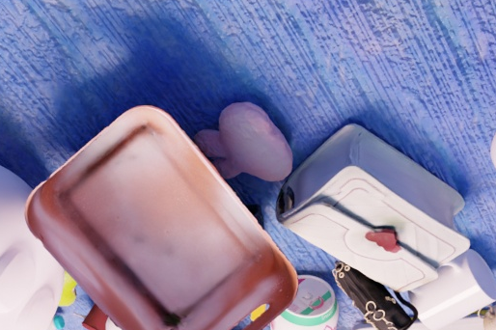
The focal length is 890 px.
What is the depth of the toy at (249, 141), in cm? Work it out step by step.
Endpoints: (223, 109), (282, 180)
Physical size ≈ 10.4 cm
Size in the image = sqrt((282 - 223)^2 + (180 - 109)^2) = 92 px
Distance from the camera = focal length * physical size / size in the image = 890 * 10.4 / 92 = 100.6 cm
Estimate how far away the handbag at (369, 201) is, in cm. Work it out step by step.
Endpoints: (304, 162), (452, 260)
Physical size ≈ 20.8 cm
Size in the image = sqrt((452 - 304)^2 + (260 - 162)^2) = 178 px
Distance from the camera = focal length * physical size / size in the image = 890 * 20.8 / 178 = 104.0 cm
